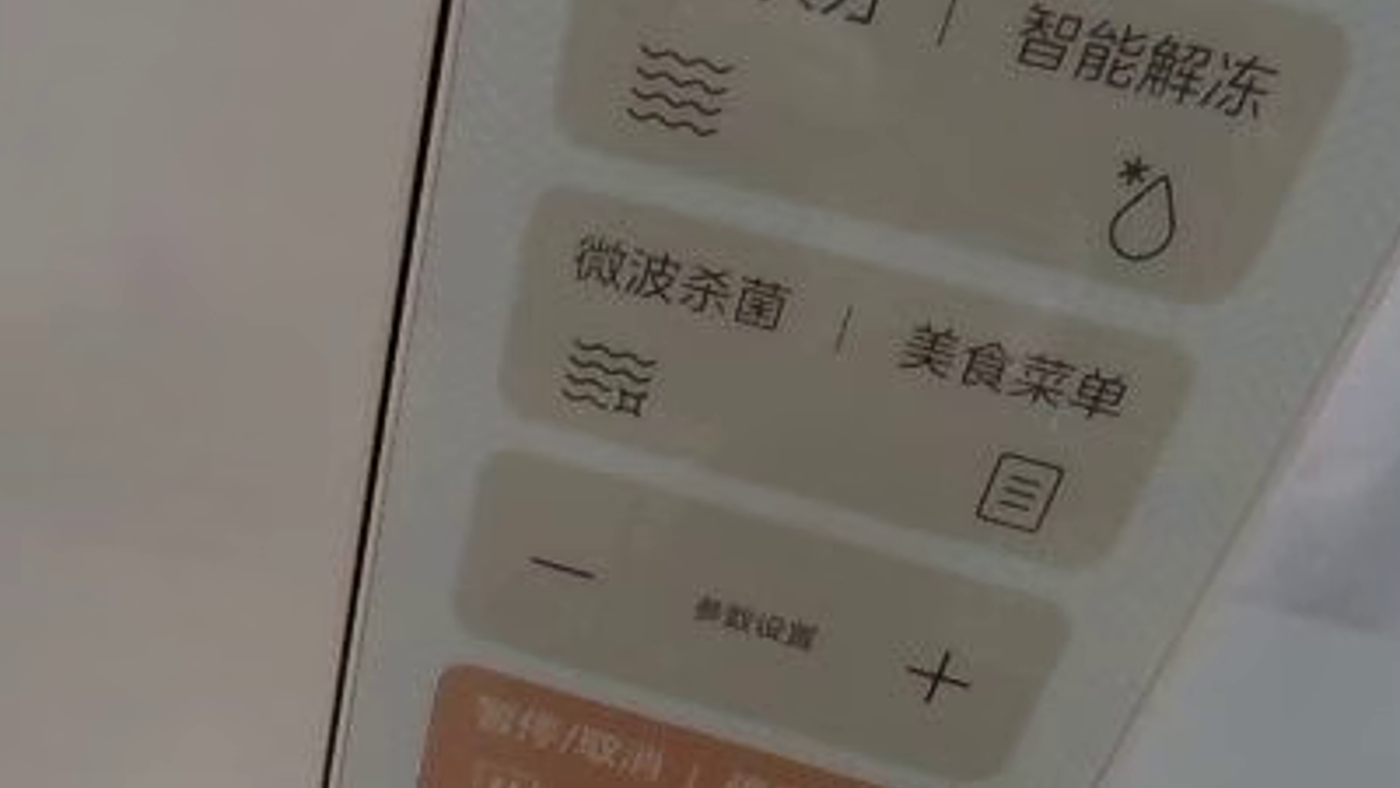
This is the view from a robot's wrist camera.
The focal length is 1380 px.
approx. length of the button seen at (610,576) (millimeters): 58
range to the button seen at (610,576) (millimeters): 138
